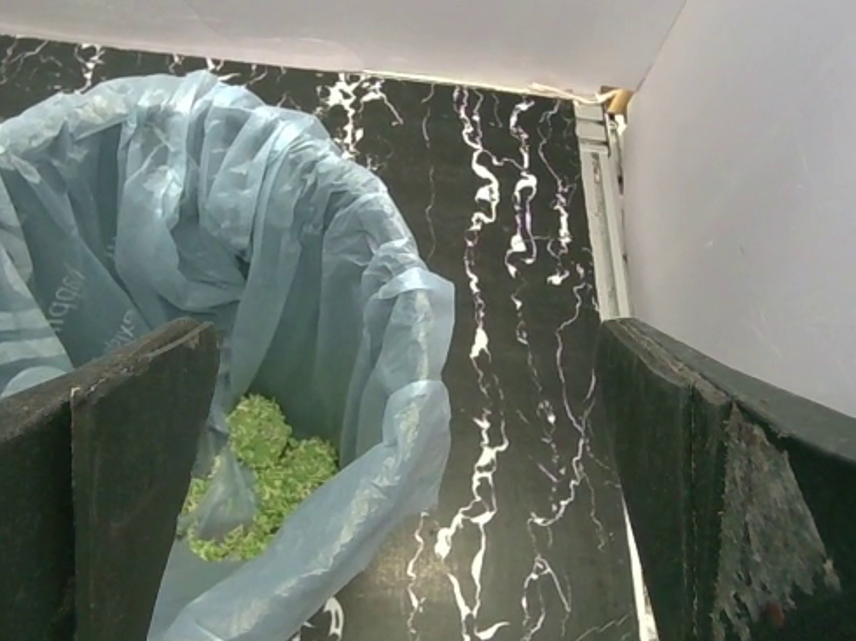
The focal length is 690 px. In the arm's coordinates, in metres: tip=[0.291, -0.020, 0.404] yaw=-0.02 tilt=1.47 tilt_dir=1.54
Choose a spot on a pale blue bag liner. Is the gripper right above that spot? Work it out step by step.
Pale blue bag liner: pixel (133, 205)
Spot straight below the gripper: (358, 470)
Gap right in the image ≈ -0.113 m
Gap up in the image ≈ 0.131 m
Image right, in the arm's axes = (cos(yaw), sin(yaw)) = (cos(-0.02), sin(-0.02)) = (1.000, -0.020)
Image up, in the arm's axes = (-sin(yaw), cos(yaw)) = (0.020, 1.000)
Move = gap right × image right + gap up × image up = -0.113 × (1.000, -0.020) + 0.131 × (0.020, 1.000) = (-0.110, 0.133) m
New position = tip + move = (0.291, -0.020) + (-0.110, 0.133) = (0.181, 0.113) m
Distance to move = √((-0.110)² + 0.133²) = 0.173 m
Lined up (within 0.02 m)? 0.173 ≥ 0.02, so no
